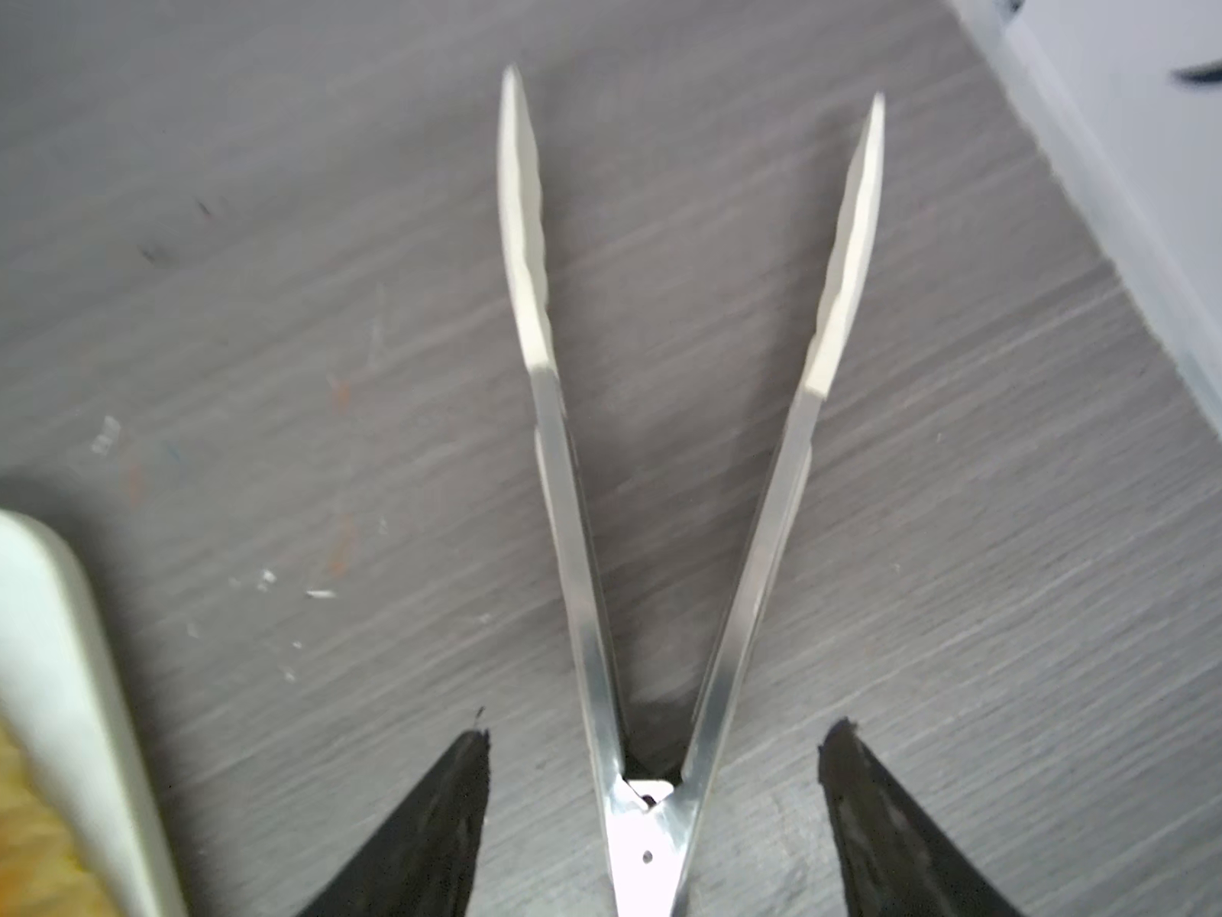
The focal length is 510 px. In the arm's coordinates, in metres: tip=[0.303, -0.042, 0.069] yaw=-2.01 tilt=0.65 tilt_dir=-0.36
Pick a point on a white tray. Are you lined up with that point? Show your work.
White tray: at (79, 756)
Where the gripper would land if lowered vertically: (668, 680)
Error right in the image ≈ -0.170 m
Error up in the image ≈ -0.018 m
Image right, in the arm's axes = (cos(yaw), sin(yaw)) = (cos(-2.01), sin(-2.01)) = (-0.425, -0.905)
Image up, in the arm's axes = (-sin(yaw), cos(yaw)) = (0.905, -0.425)
Move = error right × image right + error up × image up = -0.170 × (-0.425, -0.905) + (-0.018) × (0.905, -0.425) = (0.056, 0.162) m
Target = tip + move = (0.303, -0.042) + (0.056, 0.162) = (0.359, 0.120) m
Length of the move = √(0.056² + 0.162²) = 0.171 m
Lined up (within 0.02 m)? 0.171 ≥ 0.02, so no
